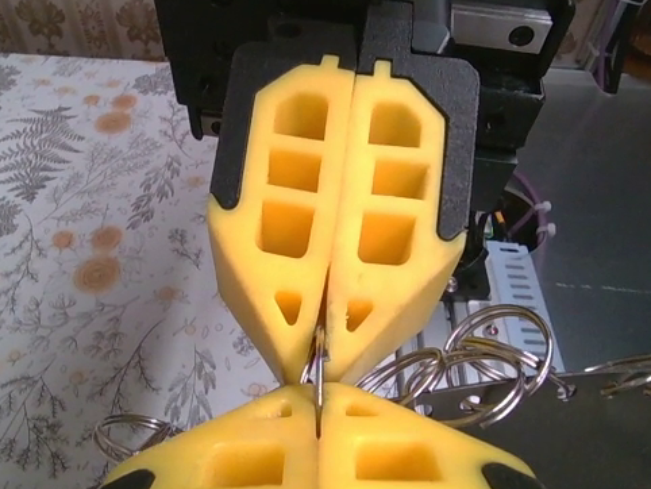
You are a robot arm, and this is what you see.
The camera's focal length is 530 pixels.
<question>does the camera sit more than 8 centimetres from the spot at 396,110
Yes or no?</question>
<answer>yes</answer>
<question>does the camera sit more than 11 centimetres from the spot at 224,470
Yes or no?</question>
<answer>no</answer>
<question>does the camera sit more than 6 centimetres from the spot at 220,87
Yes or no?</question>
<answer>yes</answer>
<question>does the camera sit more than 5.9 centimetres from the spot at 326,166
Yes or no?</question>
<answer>yes</answer>
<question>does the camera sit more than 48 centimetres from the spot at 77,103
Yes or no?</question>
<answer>yes</answer>
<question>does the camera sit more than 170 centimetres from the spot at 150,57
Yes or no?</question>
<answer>no</answer>
